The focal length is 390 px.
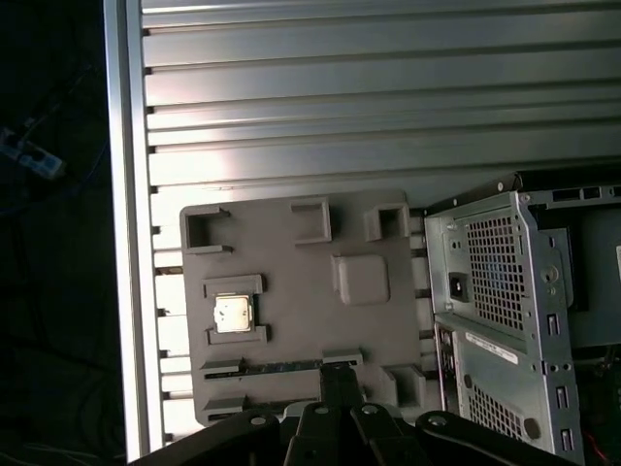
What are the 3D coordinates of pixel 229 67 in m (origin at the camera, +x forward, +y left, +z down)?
(0.381, 0.081, -0.170)

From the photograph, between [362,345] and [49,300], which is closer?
[362,345]

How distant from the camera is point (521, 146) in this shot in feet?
1.254

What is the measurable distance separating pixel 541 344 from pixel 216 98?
34.1 cm

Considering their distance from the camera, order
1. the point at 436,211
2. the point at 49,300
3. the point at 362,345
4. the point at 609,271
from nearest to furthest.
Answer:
the point at 609,271 < the point at 436,211 < the point at 362,345 < the point at 49,300

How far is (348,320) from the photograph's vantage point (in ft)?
1.200

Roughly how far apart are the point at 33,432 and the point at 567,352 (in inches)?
58.88

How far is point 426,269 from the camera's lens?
1.230 feet

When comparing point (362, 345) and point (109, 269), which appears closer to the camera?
point (362, 345)

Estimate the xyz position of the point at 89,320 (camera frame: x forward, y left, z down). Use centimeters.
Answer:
(118.5, 68.8, 25.7)

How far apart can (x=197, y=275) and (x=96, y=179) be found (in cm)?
103.9

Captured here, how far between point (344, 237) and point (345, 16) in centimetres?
22.3

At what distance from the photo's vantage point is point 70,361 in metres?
1.179

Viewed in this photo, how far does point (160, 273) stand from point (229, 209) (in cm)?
9.4

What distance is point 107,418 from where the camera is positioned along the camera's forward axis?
3.876 feet

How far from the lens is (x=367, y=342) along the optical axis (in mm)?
365

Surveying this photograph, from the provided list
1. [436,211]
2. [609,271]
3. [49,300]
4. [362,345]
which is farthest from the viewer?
[49,300]

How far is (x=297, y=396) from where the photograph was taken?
361mm

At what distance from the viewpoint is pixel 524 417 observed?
22.3 cm

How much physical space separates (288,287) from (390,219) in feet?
0.378

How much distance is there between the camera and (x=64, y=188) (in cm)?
119.5

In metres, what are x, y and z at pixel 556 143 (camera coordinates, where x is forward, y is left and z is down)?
(0.383, -0.248, -0.096)
